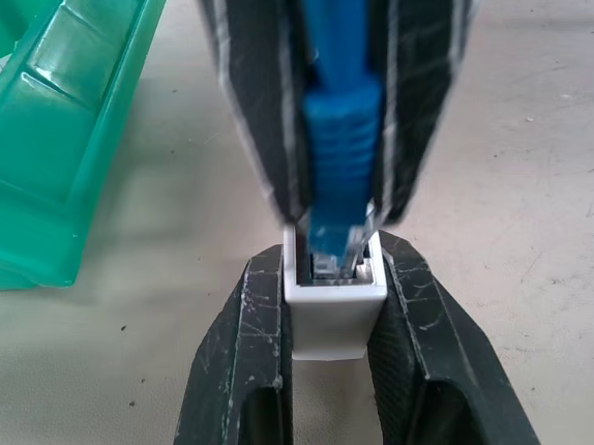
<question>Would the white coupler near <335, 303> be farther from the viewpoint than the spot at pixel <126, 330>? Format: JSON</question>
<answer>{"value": false}</answer>
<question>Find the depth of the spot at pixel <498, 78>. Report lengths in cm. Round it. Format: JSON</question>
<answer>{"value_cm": 14}</answer>
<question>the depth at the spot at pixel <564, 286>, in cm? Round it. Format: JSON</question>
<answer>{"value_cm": 10}</answer>
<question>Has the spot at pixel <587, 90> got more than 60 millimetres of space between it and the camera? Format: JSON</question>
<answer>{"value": true}</answer>
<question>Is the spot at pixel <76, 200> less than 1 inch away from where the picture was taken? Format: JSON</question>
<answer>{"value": false}</answer>
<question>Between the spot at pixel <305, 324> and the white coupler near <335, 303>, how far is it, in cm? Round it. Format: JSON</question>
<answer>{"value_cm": 1}</answer>
